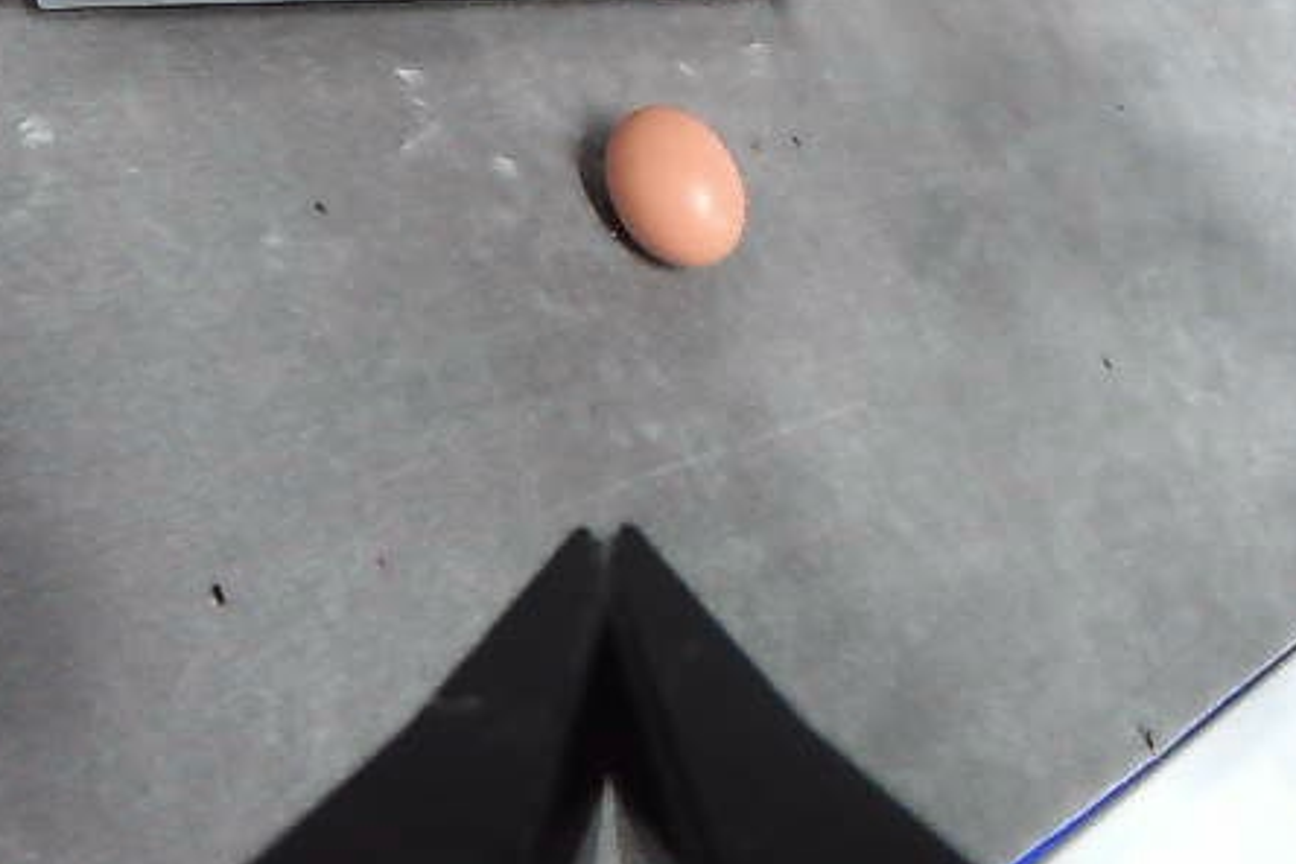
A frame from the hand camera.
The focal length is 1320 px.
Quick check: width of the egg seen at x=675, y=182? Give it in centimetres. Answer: 4.6
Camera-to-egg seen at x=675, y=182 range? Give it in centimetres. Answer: 44.0
